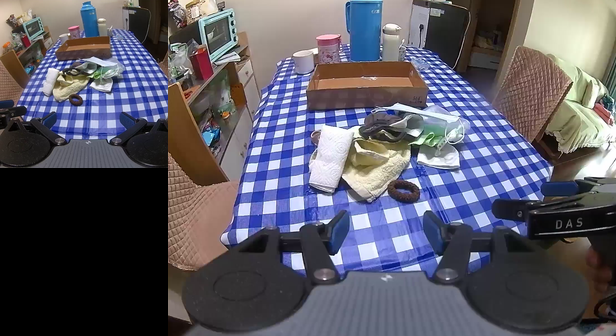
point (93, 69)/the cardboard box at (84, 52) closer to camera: point (93, 69)
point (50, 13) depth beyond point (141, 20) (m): 0.323
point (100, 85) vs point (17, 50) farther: point (17, 50)
